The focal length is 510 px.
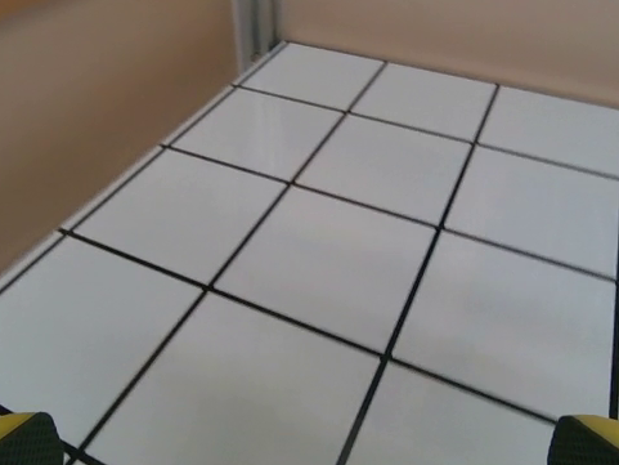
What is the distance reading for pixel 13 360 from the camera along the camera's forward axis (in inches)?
9.30

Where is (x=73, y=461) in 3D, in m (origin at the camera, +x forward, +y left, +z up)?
(0.202, 0.097, -0.094)

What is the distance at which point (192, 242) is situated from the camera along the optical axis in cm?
29.7

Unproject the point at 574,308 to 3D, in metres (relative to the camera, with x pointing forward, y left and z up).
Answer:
(0.265, -0.138, -0.039)

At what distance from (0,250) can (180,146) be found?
0.451 feet

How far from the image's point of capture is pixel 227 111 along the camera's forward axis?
0.41m

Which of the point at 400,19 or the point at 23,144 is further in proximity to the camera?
the point at 400,19

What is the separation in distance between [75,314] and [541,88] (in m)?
0.42

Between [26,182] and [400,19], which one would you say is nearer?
[26,182]

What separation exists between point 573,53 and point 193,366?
0.41m

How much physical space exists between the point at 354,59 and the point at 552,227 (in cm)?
24.9

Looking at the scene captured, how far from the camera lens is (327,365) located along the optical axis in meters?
0.24

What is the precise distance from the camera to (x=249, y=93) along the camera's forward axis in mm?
427

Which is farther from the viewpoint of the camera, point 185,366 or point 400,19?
point 400,19

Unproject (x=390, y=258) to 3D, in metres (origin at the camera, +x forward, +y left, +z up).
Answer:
(0.290, -0.046, -0.015)

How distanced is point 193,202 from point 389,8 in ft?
0.95

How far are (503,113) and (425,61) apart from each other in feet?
0.39

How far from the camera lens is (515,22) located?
0.45m

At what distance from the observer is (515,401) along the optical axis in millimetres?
225

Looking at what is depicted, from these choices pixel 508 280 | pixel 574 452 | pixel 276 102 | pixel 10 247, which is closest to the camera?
pixel 574 452

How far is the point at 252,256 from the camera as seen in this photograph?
289 mm

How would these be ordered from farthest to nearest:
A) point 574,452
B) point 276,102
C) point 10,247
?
point 276,102, point 10,247, point 574,452

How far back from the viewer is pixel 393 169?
0.35 metres
